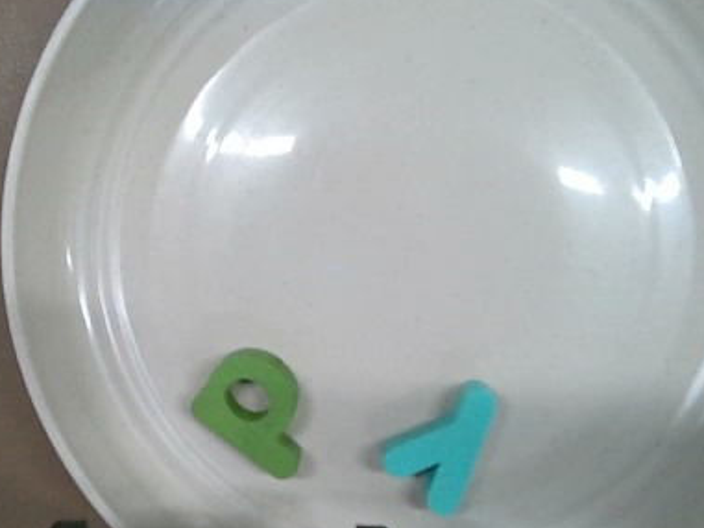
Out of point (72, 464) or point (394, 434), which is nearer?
point (72, 464)

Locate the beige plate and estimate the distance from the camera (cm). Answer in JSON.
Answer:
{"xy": [141, 133], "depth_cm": 17.8}

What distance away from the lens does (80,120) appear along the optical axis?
17.0 cm

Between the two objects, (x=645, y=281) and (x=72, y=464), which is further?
(x=645, y=281)

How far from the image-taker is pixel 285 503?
0.610 ft

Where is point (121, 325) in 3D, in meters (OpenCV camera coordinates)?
(-0.060, 0.016, 0.180)

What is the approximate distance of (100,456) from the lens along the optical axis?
0.553 feet

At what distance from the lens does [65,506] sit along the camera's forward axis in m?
0.191

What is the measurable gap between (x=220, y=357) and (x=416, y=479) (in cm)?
6.1

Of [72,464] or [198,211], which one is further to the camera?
[198,211]

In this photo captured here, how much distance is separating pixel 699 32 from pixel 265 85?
10.2 centimetres

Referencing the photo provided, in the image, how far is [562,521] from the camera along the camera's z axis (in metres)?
0.185

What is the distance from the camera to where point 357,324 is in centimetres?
18.6

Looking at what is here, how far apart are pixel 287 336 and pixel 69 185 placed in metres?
0.067

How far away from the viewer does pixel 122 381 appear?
0.178 metres

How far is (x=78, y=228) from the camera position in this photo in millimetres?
174

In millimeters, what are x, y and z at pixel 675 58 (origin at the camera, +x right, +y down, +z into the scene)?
(76, -48, 180)
